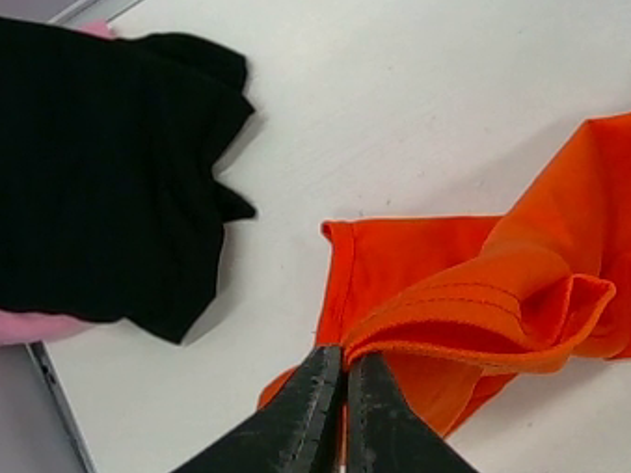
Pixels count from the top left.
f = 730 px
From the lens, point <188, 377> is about 53.8 centimeters away.
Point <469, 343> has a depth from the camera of 16.2 centimeters.
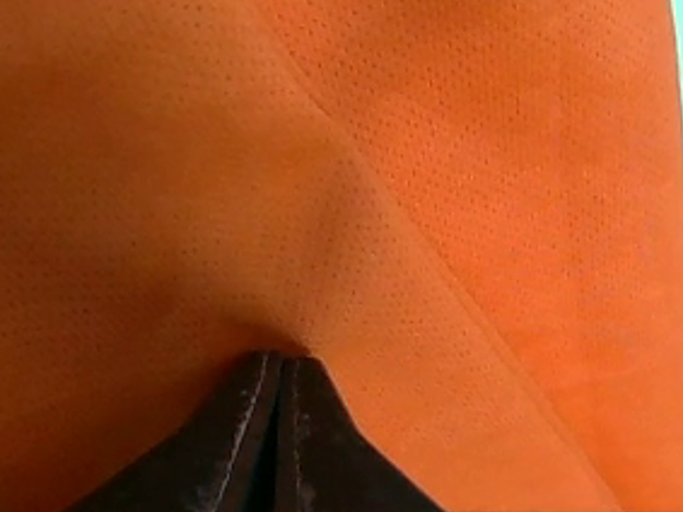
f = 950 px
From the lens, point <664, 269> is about 19.0 centimeters away.
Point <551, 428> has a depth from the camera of 19.6 centimeters.
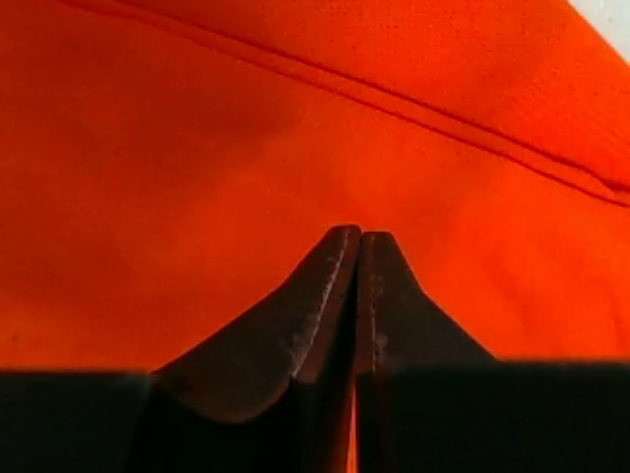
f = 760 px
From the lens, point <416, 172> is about 20.1 centimeters away.
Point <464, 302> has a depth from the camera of 22.6 centimeters.
